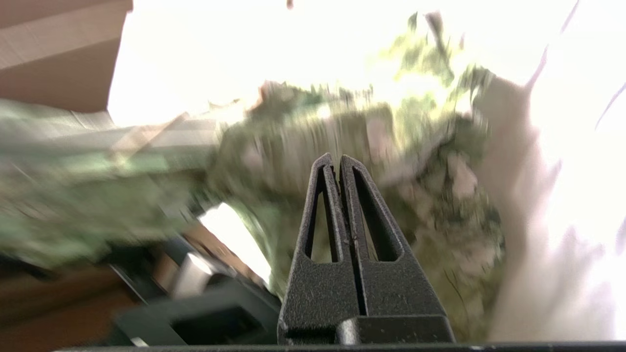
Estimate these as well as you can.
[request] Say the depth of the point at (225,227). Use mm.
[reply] About 577 mm.
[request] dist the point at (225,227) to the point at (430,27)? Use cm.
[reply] Approximately 45.5 cm.
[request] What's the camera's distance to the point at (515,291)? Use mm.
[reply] Roughly 327 mm.
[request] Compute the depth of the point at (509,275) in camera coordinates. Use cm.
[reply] 32.8 cm, roughly.
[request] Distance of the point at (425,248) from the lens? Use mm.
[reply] The camera is 371 mm from the point at (425,248).
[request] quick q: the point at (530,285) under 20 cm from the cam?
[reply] no
